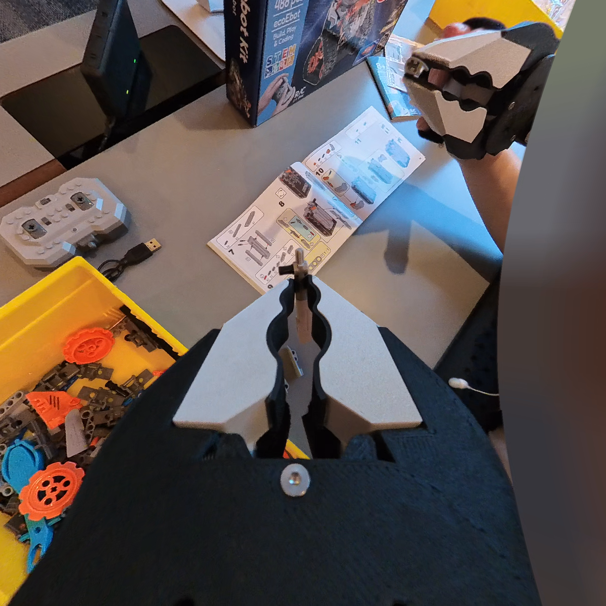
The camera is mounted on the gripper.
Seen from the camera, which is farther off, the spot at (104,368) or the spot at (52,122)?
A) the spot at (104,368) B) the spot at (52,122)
B
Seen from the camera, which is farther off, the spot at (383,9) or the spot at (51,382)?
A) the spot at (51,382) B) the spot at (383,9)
B
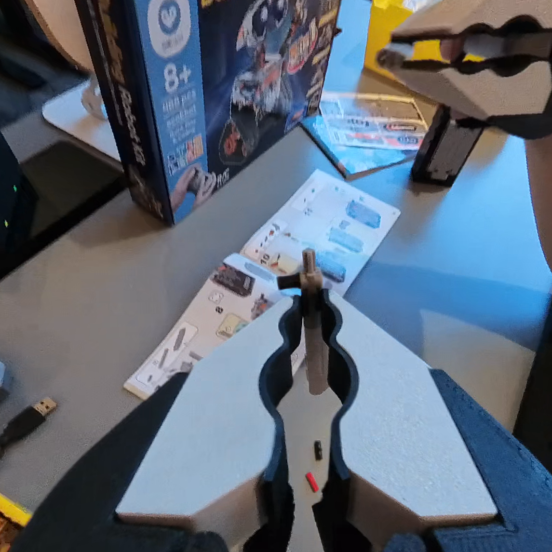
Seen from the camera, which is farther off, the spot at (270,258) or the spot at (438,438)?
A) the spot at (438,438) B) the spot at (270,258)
B
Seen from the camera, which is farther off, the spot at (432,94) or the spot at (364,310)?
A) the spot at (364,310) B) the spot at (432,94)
A
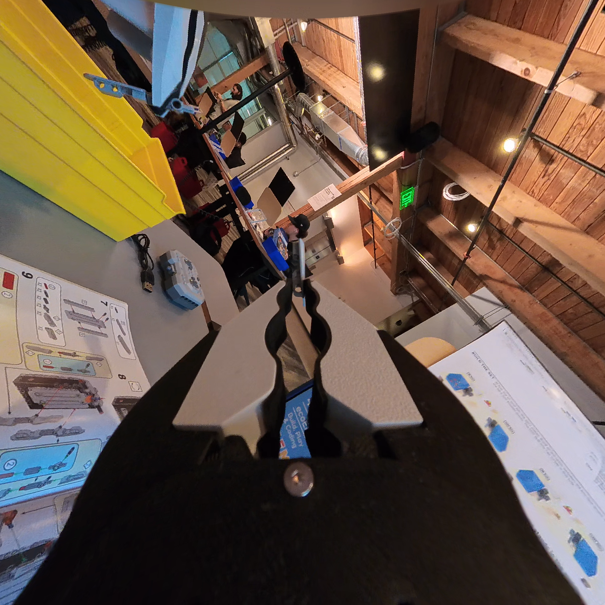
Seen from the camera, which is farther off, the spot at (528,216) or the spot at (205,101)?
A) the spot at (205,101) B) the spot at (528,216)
A
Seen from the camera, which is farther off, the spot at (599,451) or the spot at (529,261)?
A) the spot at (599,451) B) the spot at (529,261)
B
